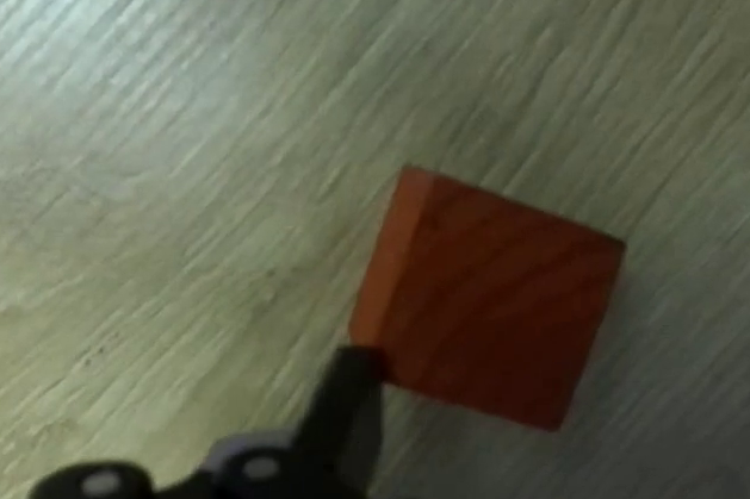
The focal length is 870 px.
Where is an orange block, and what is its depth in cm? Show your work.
Position in the image: (496, 298)
Opposite edges: (370, 263), (592, 341)
Span in pixels = √((592 − 370)² + (341 − 263)²) = 235 px
True span ≈ 4.5 cm
Distance = focal length × true span / span in pixels = 870 × 4.5 / 235 = 16.7 cm
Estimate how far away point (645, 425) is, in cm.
20.6
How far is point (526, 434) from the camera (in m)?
0.200
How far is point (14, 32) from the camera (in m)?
0.168
